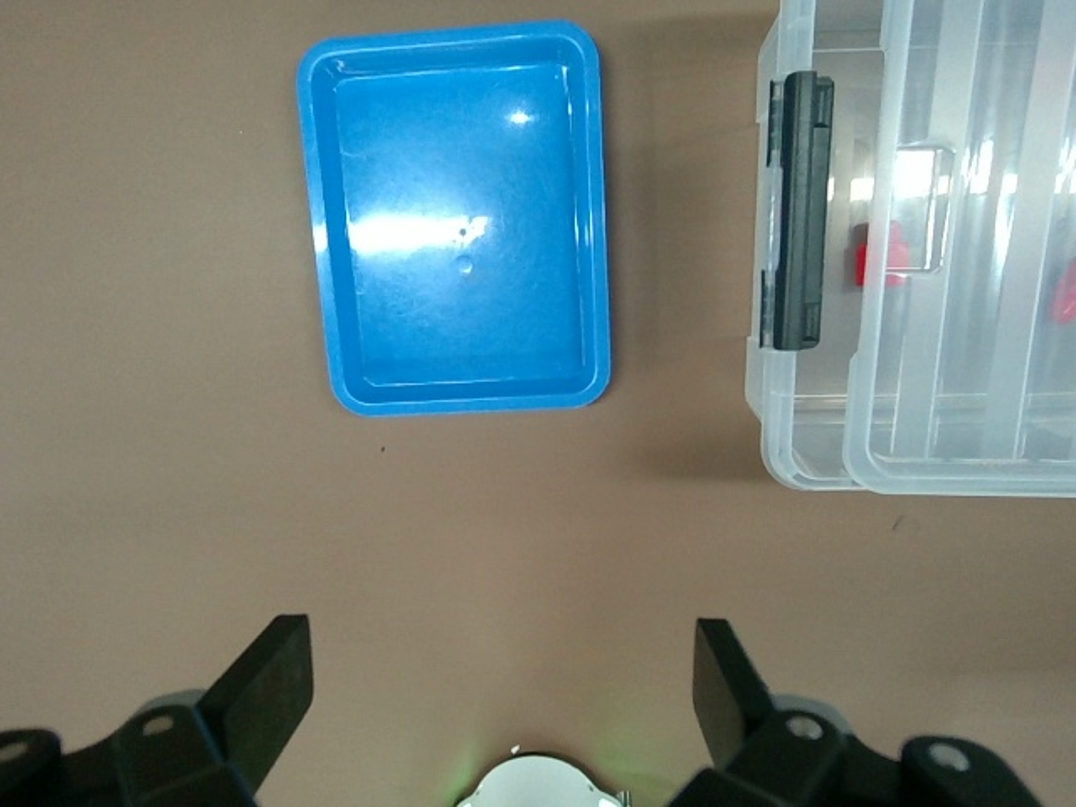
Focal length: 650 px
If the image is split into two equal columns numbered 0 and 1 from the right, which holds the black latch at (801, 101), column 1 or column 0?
Column 0.
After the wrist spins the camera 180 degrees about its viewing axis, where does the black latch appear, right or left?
Left.
